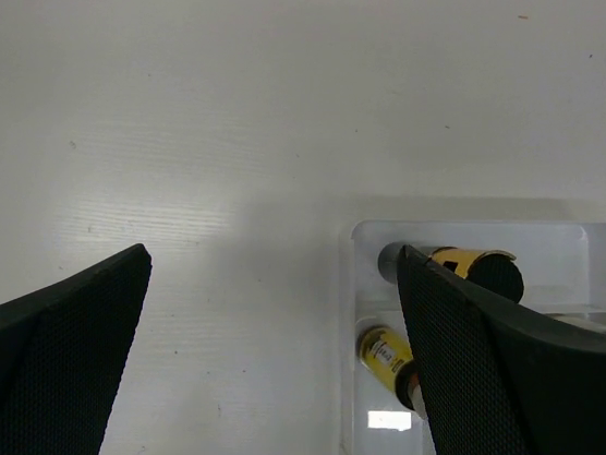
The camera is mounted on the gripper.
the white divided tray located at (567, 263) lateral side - right
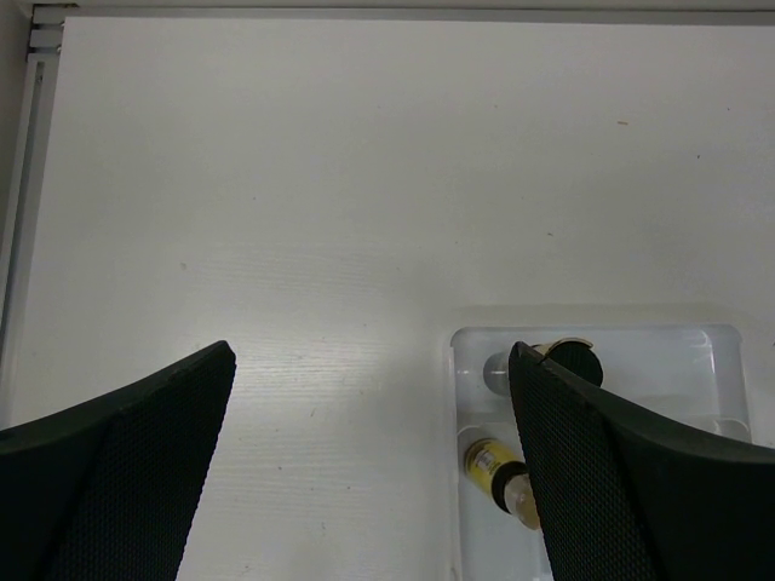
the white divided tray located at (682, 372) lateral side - right
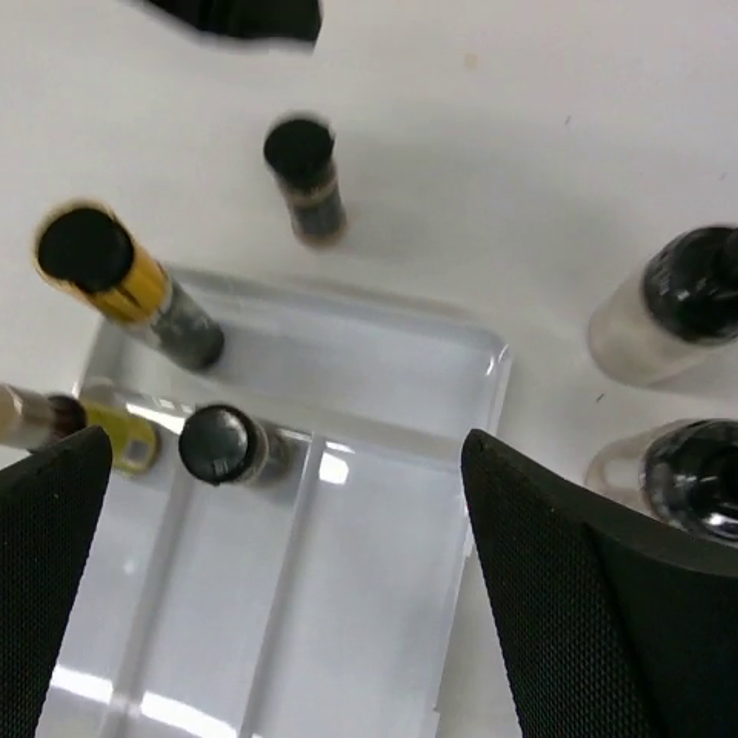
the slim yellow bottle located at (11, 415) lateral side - left
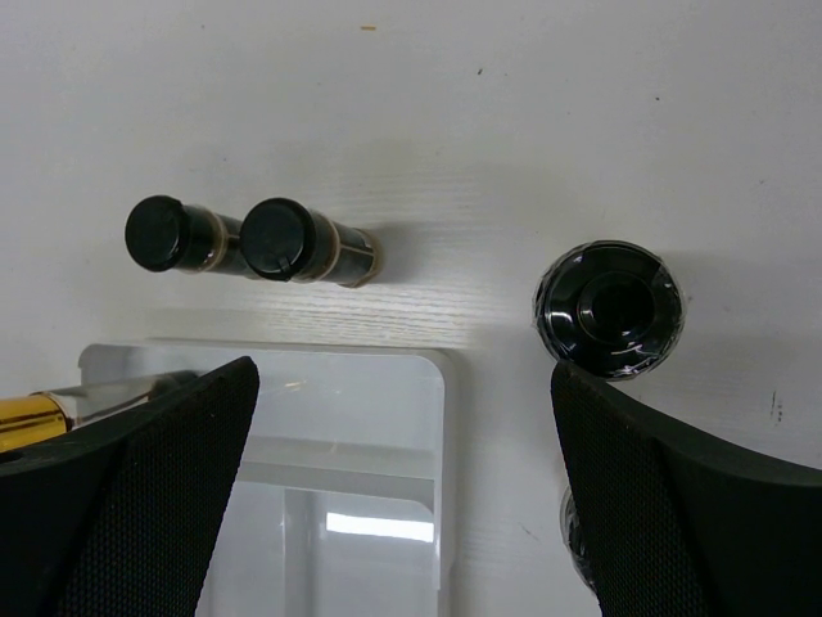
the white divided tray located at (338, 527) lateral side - left
